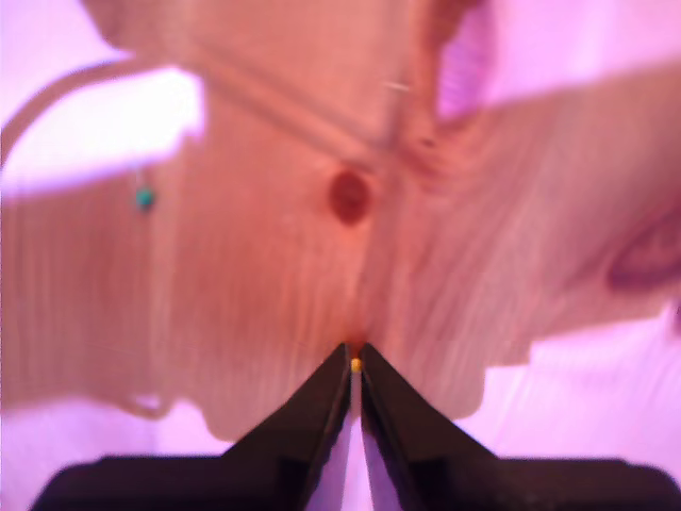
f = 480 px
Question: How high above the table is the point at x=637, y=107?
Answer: Roughly 0.0 centimeters

